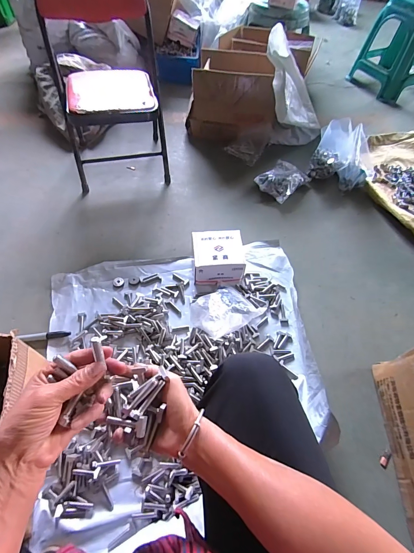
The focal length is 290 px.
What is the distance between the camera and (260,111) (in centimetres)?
118.7

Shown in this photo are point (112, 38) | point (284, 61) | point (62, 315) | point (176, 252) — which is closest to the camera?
point (62, 315)

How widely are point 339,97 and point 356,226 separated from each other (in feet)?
3.557

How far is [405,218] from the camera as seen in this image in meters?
0.993

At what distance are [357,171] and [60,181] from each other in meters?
1.141

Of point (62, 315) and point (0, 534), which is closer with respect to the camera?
point (0, 534)

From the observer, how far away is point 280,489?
0.945 feet

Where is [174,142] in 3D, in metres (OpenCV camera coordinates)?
(-0.143, -0.590, 1.273)

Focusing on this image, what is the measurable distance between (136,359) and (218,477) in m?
0.444

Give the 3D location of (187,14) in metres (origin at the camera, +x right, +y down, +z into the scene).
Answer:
(-0.101, -1.383, 1.524)

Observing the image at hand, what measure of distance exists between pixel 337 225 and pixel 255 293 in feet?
1.402

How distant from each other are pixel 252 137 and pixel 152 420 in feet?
3.890

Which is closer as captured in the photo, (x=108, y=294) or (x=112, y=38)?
(x=108, y=294)

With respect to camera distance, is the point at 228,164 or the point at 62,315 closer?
the point at 62,315

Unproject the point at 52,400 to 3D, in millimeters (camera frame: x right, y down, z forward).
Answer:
(-144, 115, 268)

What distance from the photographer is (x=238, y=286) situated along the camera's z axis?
0.852 m

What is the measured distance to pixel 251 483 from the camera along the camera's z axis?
299mm

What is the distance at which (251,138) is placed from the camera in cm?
123.5

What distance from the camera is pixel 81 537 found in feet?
1.740

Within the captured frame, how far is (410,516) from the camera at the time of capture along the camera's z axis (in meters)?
0.558

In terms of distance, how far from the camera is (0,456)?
24.6cm

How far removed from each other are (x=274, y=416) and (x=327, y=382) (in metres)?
0.403

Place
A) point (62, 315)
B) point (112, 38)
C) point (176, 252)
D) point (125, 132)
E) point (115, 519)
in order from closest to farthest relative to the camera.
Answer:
point (115, 519)
point (62, 315)
point (176, 252)
point (125, 132)
point (112, 38)
